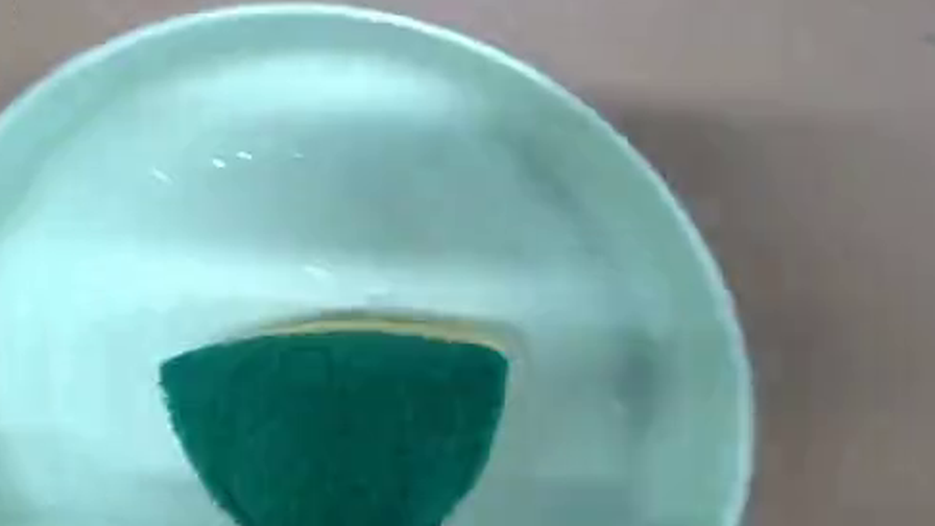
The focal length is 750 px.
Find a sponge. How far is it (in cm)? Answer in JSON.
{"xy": [333, 434], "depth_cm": 12.7}
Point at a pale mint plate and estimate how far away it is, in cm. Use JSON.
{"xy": [54, 227], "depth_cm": 16.2}
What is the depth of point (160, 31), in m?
0.136
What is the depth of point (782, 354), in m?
0.161
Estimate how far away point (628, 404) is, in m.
0.162
